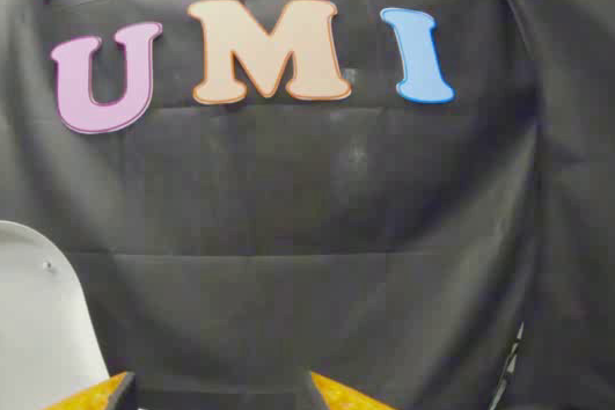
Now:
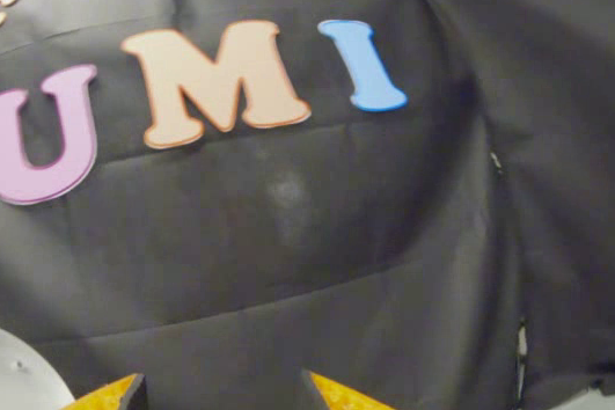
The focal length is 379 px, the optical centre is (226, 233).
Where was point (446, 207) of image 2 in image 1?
[468, 207]
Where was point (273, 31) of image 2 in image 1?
[332, 12]
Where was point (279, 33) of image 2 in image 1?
[338, 14]
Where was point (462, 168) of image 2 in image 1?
[497, 173]
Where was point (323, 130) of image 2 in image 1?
[362, 110]
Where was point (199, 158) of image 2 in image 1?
[240, 116]
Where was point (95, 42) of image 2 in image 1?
[166, 2]
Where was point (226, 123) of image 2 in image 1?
[269, 90]
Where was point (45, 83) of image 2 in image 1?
[117, 34]
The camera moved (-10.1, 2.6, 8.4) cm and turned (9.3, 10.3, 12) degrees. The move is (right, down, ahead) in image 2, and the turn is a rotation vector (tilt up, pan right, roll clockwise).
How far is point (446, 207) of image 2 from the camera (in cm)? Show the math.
In image 1: (468, 207)
Lens distortion: too large to triangulate
Depth by eye ~ 77.9 cm
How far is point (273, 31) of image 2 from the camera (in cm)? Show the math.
In image 1: (332, 12)
Lens distortion: too large to triangulate
Depth by eye ~ 74.4 cm
